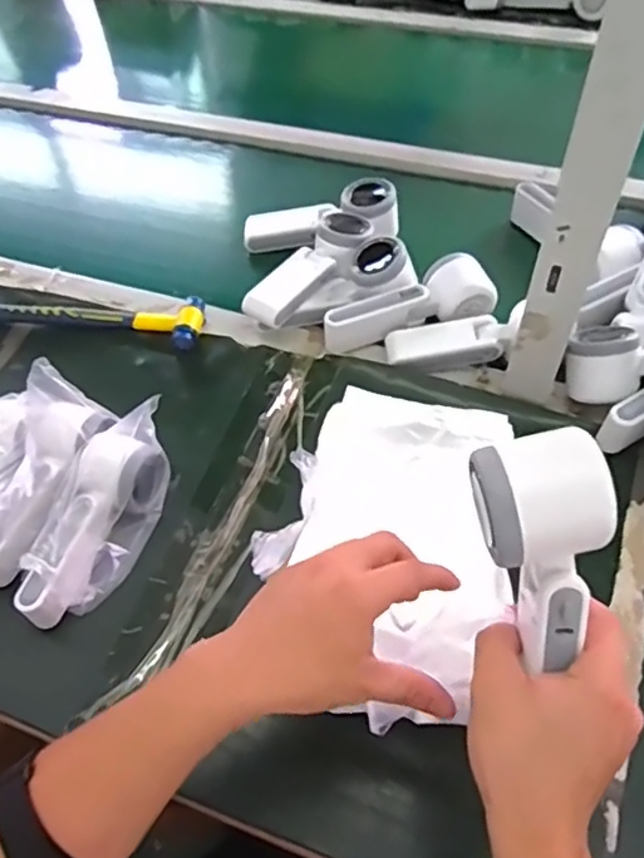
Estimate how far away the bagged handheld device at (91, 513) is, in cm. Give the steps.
Edge pixels: (157, 396), (32, 624)
Physical span ≈ 21.0 cm
Span in the image = √((157 - 32)² + (624 - 396)²) = 260 px
Focal length ≈ 700 px
Depth = focal length · physical span / span in the image = 700 · 21.0 / 260 = 56.5 cm
